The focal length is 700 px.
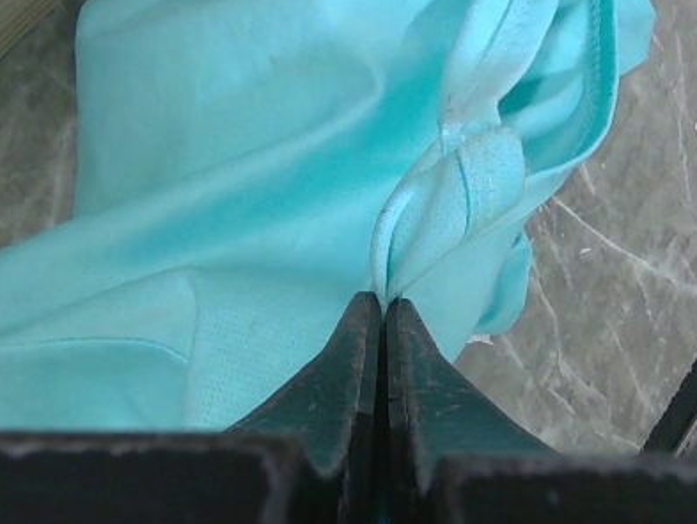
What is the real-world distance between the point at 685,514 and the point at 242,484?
0.021 meters

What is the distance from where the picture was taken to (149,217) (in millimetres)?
255

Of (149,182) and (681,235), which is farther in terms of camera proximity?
(681,235)

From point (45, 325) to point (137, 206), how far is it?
0.052 meters

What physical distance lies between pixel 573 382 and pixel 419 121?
0.172 metres

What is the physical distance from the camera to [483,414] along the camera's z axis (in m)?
0.085

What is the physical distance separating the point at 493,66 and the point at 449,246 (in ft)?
0.177

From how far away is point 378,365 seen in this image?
0.350 feet

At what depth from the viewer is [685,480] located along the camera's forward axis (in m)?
0.033

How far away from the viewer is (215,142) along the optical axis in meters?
0.263

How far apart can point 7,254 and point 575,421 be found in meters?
0.267

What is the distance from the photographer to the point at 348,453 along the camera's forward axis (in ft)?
0.234

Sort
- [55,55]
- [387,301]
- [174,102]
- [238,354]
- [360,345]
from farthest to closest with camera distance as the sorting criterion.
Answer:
[55,55] → [174,102] → [238,354] → [387,301] → [360,345]

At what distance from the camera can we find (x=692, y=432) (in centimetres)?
37.3

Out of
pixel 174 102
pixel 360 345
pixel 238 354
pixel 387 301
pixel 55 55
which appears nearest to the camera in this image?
pixel 360 345

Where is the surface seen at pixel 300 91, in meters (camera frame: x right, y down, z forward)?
(-0.017, -0.063, 0.255)

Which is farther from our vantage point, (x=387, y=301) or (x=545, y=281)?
(x=545, y=281)

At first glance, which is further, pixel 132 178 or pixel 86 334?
pixel 132 178

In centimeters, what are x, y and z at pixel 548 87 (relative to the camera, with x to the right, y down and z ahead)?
(6.9, -5.9, 23.1)

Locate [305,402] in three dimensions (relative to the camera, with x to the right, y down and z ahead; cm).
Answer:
(-0.5, 1.8, 9.0)

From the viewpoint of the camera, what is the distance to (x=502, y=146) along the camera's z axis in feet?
0.499

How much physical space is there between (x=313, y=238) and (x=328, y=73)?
61 millimetres

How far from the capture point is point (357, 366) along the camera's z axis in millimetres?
102
